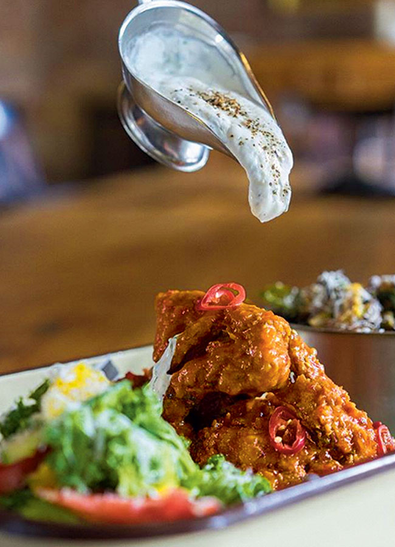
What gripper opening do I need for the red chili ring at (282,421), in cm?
2.0 cm

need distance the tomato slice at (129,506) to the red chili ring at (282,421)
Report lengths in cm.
19.7 cm

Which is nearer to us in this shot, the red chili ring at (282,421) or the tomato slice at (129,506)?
the tomato slice

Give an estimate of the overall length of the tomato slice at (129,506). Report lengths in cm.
8.4 cm

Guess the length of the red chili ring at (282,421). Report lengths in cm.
2.9 cm

